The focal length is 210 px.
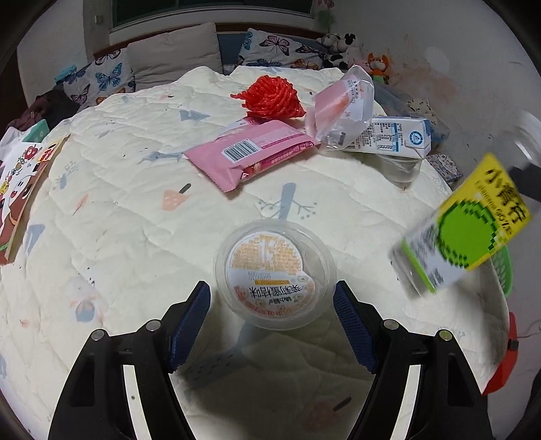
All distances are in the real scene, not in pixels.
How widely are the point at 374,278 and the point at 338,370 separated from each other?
78 mm

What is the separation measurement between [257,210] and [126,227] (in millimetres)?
117

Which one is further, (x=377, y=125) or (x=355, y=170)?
(x=355, y=170)

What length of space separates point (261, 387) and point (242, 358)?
23mm

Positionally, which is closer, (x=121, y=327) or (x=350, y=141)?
(x=121, y=327)

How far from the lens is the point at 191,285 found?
0.133m

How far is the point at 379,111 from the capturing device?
0.344m

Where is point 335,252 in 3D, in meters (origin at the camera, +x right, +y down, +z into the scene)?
(0.053, 0.018, 0.160)

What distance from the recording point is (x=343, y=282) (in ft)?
0.354

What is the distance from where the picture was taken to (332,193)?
0.634 feet

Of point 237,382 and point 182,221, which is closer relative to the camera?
point 237,382

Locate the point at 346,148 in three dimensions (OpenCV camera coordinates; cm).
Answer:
(9.3, -9.8, 22.5)

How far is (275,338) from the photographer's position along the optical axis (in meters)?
0.121

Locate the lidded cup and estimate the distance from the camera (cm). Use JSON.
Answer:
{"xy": [275, 272], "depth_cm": 11.2}

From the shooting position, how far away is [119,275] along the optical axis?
0.128 metres

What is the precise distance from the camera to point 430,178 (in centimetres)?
24.7

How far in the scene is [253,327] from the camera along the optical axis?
12.4cm

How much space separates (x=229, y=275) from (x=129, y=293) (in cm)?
8.5
